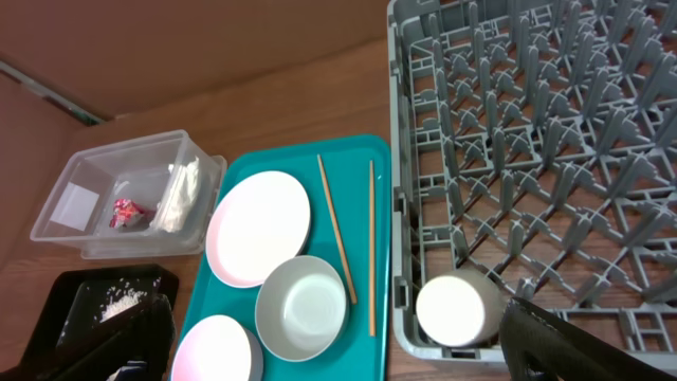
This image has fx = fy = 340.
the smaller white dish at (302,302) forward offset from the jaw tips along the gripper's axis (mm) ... 276
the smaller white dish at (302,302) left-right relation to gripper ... left
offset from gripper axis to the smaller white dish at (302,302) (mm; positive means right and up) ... (-46, -251)
